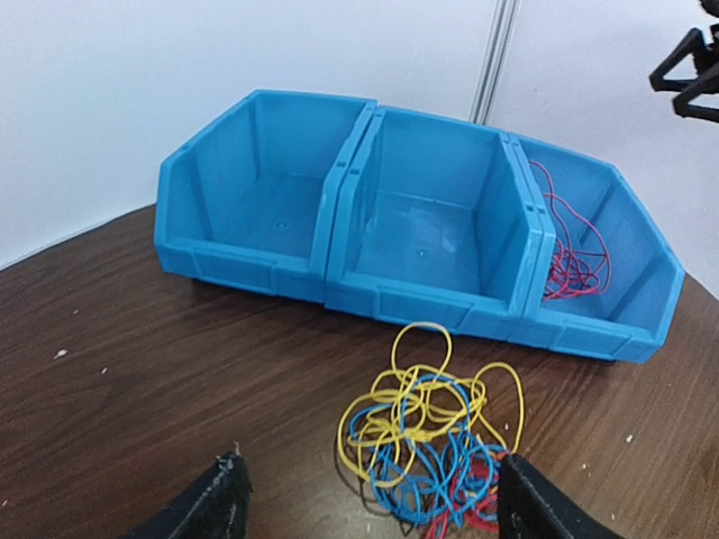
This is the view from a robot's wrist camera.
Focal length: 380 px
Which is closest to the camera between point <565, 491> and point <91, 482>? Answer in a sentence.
Comparing point <565, 491> with point <91, 482>, the nearer to the camera is point <91, 482>.
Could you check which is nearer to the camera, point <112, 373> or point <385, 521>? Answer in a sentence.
In this photo, of point <112, 373> and point <385, 521>, the one closer to the camera is point <385, 521>.
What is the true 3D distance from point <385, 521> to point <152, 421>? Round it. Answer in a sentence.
Point <152, 421> lies at a distance from point <385, 521> of about 18 cm.
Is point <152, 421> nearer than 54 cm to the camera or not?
Yes.
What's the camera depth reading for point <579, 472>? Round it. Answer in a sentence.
The camera sees point <579, 472> at a depth of 24 cm.
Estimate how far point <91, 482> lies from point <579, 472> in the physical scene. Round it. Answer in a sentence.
The Euclidean distance from point <579, 472> to point <91, 482> measures 36 cm.
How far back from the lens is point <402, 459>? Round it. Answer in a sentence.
Point <402, 459> has a depth from the camera of 24 cm.
